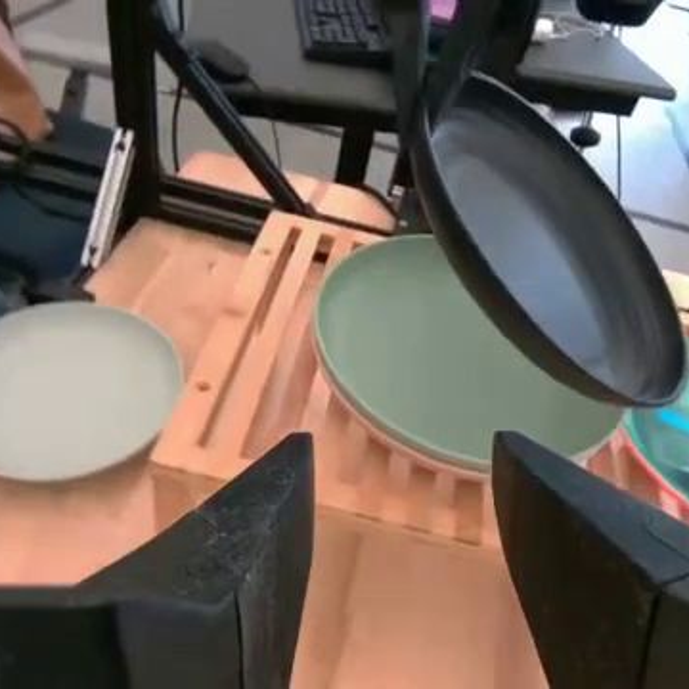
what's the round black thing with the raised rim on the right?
a frying pan

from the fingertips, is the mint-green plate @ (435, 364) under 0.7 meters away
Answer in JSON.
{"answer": true}

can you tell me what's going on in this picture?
a gripper's dark jaws face a wooden slatted rack with green plates on it, with a black pan hanging at the upper right, another pale plate to the left and a desk behind.

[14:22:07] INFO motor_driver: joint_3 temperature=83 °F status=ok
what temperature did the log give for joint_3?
83 °F

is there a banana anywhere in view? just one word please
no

